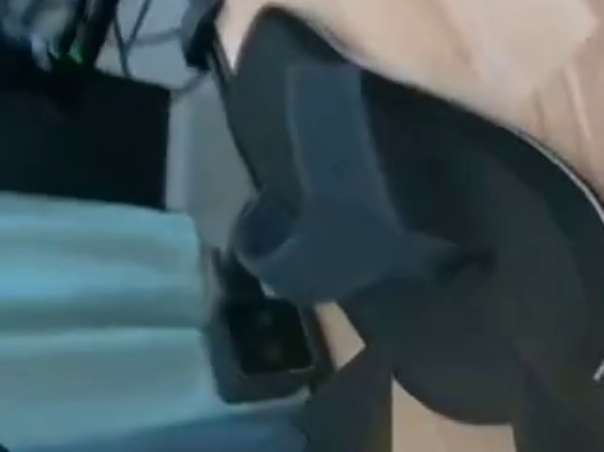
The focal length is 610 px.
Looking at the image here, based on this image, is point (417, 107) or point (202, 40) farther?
point (202, 40)

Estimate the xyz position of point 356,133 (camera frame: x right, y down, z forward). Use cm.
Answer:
(1.9, -3.1, 20.9)

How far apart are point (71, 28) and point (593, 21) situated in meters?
0.568

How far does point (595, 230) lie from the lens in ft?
0.561

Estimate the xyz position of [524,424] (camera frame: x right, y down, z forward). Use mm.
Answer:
(34, 31, 88)

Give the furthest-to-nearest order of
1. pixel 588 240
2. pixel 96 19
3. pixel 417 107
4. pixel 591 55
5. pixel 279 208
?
pixel 96 19 → pixel 279 208 → pixel 417 107 → pixel 591 55 → pixel 588 240

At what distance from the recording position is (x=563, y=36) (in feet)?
0.673

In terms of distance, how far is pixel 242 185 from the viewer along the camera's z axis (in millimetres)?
395

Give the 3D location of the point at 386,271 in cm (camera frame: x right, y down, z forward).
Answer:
(2.9, 1.6, 20.5)

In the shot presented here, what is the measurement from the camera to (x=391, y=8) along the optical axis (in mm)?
286

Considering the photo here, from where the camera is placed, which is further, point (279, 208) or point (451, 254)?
point (279, 208)

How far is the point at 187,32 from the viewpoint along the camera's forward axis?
45.8cm

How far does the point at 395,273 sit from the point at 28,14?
0.603 metres

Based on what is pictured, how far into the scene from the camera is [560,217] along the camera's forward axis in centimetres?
17.9

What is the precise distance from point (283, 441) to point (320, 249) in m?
0.144

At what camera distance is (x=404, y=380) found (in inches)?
9.13

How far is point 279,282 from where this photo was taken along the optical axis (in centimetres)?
23.3

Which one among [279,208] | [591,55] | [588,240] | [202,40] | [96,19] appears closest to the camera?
[588,240]

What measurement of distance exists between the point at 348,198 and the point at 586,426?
142 millimetres

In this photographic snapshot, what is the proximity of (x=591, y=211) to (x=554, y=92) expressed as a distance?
54mm

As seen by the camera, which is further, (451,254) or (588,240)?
(451,254)

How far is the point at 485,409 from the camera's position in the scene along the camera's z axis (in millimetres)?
193

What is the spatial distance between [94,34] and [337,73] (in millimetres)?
480
